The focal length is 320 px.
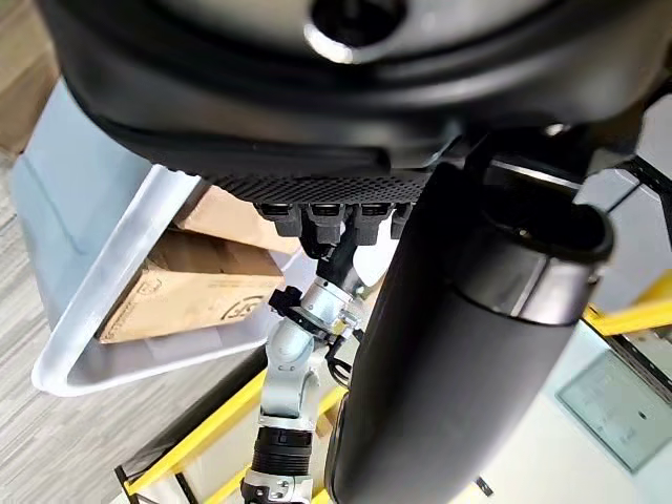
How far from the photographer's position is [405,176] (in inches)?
3.49

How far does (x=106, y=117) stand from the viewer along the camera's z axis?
61mm

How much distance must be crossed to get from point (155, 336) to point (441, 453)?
19.12 inches

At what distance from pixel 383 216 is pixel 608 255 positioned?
3.78 inches

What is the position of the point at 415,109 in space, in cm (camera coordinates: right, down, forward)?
(1.1, -2.7, 5.5)

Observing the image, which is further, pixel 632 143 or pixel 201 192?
pixel 201 192

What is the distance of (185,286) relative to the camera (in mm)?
421

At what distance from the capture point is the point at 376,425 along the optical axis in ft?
0.30

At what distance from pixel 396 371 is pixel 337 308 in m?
0.34

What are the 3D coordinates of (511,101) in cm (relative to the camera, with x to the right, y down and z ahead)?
(2.7, -2.7, 5.3)

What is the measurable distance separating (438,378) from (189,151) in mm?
76

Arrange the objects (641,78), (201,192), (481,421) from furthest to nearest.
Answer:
(201,192) → (481,421) → (641,78)

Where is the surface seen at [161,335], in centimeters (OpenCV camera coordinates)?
(-27.4, 10.0, 46.7)

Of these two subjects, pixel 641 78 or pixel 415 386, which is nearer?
pixel 641 78

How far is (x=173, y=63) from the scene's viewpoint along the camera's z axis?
0.174 ft

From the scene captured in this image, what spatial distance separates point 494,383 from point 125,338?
1.603 ft

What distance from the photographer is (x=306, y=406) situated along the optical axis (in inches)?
17.29

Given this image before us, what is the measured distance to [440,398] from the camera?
0.256 feet

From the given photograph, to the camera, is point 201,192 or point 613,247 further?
point 201,192

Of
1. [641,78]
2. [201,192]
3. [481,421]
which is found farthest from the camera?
[201,192]

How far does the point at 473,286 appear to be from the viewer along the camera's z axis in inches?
2.53

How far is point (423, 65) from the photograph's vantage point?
0.05 m

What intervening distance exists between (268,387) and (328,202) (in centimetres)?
39.6
